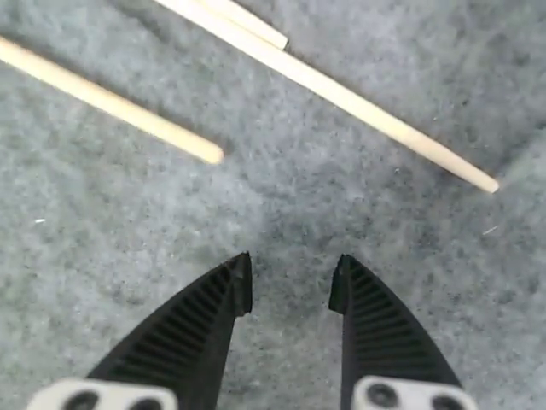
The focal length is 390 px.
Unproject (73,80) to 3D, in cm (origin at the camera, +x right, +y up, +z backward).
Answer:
(-5.7, 3.5, -11.3)

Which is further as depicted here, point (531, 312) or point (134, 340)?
point (531, 312)

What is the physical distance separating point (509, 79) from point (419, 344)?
0.089 metres

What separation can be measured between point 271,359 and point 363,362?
5.9cm

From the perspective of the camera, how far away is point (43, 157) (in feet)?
0.391

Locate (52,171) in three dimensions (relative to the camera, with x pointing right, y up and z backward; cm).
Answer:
(-6.7, 0.9, -12.0)

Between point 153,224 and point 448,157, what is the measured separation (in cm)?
9.7

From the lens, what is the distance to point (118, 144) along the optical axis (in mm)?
120

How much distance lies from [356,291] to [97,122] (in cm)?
9.1

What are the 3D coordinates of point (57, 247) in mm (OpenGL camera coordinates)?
(-68, -15, -125)

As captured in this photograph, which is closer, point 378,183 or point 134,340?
point 134,340

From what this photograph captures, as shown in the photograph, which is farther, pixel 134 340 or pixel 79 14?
pixel 79 14

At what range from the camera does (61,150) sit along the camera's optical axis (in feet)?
0.391

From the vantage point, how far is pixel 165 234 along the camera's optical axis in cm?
12.6

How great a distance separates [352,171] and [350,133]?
0.040ft

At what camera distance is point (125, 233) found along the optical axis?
12.5 cm

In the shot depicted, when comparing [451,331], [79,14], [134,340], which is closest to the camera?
[134,340]

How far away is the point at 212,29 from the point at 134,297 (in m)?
0.089

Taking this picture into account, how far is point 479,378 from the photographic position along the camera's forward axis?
144mm

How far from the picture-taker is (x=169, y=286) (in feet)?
0.426

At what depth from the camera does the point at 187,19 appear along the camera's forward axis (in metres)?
0.114

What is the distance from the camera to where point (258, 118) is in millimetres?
120

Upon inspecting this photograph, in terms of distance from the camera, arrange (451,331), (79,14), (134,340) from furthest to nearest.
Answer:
1. (451,331)
2. (79,14)
3. (134,340)
